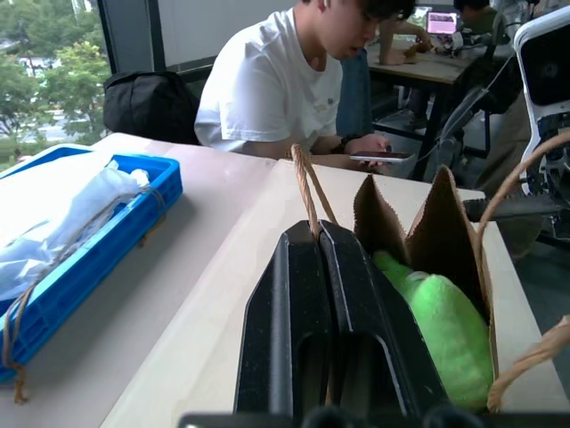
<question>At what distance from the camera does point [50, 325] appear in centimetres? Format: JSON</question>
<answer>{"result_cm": 31.6}</answer>
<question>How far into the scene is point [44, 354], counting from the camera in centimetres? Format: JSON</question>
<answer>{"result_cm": 31.2}</answer>
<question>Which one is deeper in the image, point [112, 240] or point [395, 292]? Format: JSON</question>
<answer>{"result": "point [112, 240]"}</answer>
